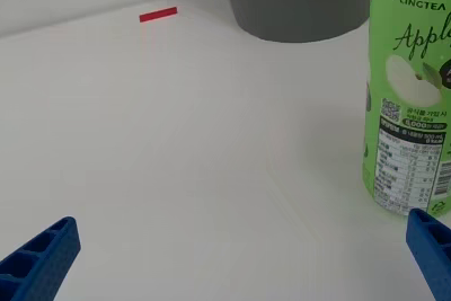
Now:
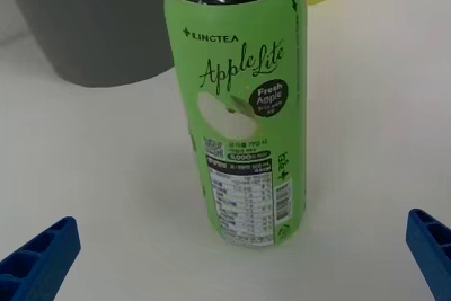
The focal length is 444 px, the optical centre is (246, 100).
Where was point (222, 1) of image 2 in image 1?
out of view
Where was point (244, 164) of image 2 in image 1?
[417, 131]
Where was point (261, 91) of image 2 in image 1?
out of view
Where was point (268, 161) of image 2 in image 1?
[442, 134]
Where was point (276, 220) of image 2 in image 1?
[434, 194]
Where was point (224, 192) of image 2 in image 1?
[389, 155]
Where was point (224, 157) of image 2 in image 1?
[399, 121]
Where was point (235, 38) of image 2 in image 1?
[442, 7]
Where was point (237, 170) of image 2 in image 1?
[408, 136]
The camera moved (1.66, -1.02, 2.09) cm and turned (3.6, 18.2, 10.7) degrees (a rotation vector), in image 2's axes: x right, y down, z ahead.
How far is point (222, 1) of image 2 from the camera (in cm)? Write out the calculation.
Same point in image 1: out of view, so can't triangulate
Depth ~ 16.7 cm
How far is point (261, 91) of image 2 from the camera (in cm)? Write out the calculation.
Same point in image 1: out of view, so can't triangulate
Depth ~ 19.0 cm
